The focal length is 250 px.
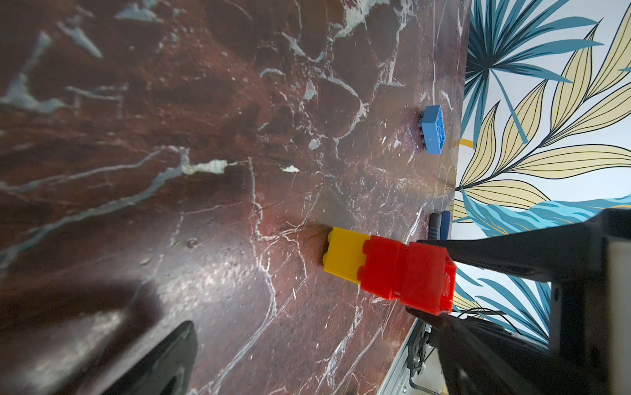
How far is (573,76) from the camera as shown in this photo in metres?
0.525

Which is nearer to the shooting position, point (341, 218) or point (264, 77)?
point (264, 77)

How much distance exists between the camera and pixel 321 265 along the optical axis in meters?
0.194

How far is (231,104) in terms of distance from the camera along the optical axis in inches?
4.60

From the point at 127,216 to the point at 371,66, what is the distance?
0.211 meters

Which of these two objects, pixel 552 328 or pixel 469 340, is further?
pixel 552 328

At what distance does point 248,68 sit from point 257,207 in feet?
0.219

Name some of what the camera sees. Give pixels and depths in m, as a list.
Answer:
- blue brick (432, 129): 0.341 m

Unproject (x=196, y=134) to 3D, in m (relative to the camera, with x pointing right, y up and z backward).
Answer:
(-0.051, 0.025, -0.106)

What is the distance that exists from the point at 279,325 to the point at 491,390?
0.122 meters

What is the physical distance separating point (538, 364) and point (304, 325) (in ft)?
0.432

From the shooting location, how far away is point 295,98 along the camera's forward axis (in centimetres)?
15.0

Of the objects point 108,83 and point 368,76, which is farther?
point 368,76

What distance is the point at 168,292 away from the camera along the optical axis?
0.343 feet

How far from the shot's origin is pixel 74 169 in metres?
0.078

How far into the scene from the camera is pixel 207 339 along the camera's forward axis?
122 mm

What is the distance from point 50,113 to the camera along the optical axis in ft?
0.237

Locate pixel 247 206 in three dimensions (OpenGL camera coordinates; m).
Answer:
(-0.036, -0.004, -0.131)
